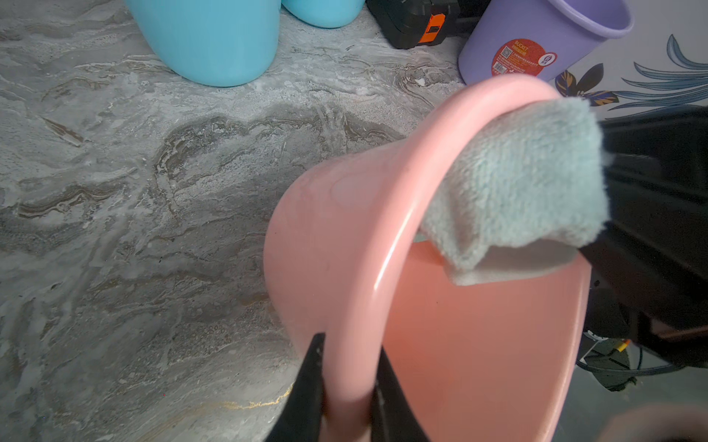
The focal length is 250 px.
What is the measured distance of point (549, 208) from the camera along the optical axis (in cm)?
6.8

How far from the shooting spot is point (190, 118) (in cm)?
29.6

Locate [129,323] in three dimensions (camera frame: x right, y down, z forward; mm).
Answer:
(-204, 99, 230)

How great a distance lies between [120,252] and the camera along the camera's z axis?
0.24 meters

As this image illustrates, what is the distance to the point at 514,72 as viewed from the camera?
1.313 feet

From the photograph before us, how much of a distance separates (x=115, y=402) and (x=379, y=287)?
11.28 inches

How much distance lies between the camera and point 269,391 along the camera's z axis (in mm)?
240

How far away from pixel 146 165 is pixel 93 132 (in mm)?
63

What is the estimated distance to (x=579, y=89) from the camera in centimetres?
47.0

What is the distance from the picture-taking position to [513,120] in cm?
7.3

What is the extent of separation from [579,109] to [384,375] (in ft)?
0.30

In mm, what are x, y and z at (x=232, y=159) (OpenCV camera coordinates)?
(-139, -56, 296)

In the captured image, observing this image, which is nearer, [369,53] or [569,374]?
[569,374]

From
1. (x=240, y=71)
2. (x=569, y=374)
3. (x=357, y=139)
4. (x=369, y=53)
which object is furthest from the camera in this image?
(x=369, y=53)

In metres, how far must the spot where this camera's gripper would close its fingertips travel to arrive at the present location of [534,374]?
0.16

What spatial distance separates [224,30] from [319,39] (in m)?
0.18

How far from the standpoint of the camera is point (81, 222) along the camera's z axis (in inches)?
9.56

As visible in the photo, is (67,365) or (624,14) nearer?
(67,365)

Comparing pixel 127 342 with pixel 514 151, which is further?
pixel 127 342

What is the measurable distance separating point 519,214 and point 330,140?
29.8 cm

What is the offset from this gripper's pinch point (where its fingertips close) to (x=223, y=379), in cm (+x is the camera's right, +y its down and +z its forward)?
(-12.0, 10.0, 13.9)

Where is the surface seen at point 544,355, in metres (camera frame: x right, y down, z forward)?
(0.135, 0.095, 0.172)

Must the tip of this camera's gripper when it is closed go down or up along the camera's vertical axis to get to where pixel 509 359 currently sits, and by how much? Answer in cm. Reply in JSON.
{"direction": "down", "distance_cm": 5.3}

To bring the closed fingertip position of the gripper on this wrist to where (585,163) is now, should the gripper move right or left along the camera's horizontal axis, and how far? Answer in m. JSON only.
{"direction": "right", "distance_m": 0.063}

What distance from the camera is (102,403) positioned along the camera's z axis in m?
0.21

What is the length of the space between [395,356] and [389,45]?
454mm

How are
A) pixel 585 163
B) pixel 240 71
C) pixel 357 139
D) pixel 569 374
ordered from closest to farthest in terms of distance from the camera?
1. pixel 585 163
2. pixel 569 374
3. pixel 240 71
4. pixel 357 139
